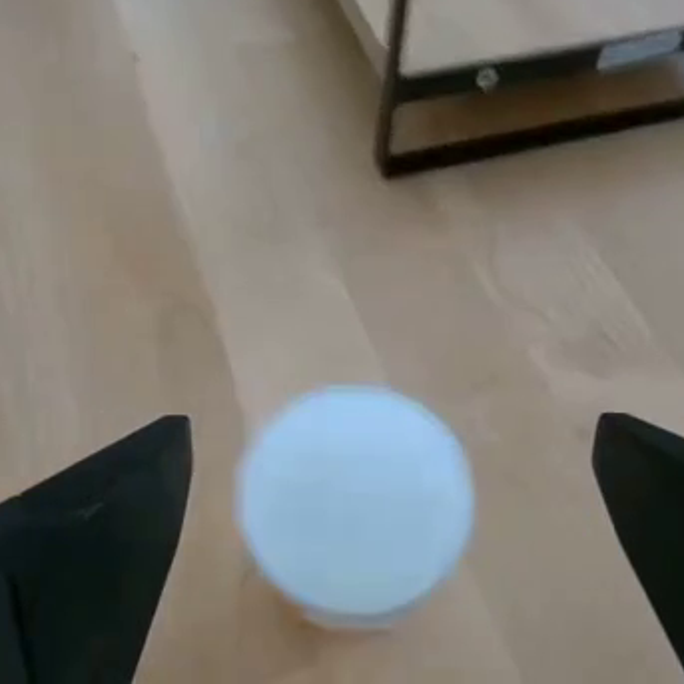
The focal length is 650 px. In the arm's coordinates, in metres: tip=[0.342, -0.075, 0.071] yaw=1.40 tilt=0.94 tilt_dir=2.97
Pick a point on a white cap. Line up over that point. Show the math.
White cap: pixel (353, 501)
Going straight down, the gripper lands at: (384, 474)
Offset right in the image ≈ -0.006 m
Offset up in the image ≈ -0.005 m
Image right, in the arm's axes = (cos(yaw), sin(yaw)) = (cos(1.40), sin(1.40)) = (0.170, 0.985)
Image up, in the arm's axes = (-sin(yaw), cos(yaw)) = (-0.985, 0.170)
Move = offset right · image right + offset up · image up = -0.006 · (0.170, 0.985) + (-0.005) · (-0.985, 0.170) = (0.004, -0.007) m
Goal = tip + move = (0.342, -0.075) + (0.004, -0.007) = (0.346, -0.082) m
Length of the move = √(0.004² + (-0.007)²) = 0.008 m
Lined up before the move (within 0.02 m)? 0.008 < 0.02, so yes
